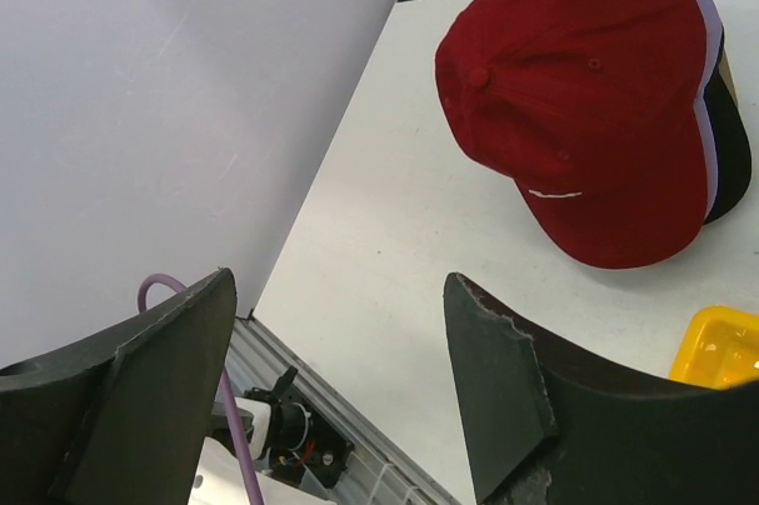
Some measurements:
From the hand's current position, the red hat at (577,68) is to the right.
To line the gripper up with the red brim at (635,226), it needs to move 23.3 centimeters to the right.
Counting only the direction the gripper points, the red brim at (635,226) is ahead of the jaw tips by 17.4 centimeters.
